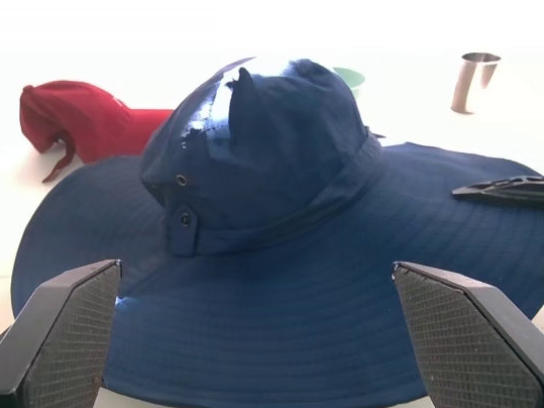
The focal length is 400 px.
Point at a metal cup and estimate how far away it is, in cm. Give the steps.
Position in the image: (479, 65)
Edges: (458, 79), (486, 86)
Apparent size = √((486 - 458)² + (86 - 79)²) = 29 px
True size ≈ 3.9 cm
Depth = focal length · true size / apparent size = 400 · 3.9 / 29 = 53.8 cm
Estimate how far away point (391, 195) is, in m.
0.200
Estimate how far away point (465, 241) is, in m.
0.173
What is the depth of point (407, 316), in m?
0.100
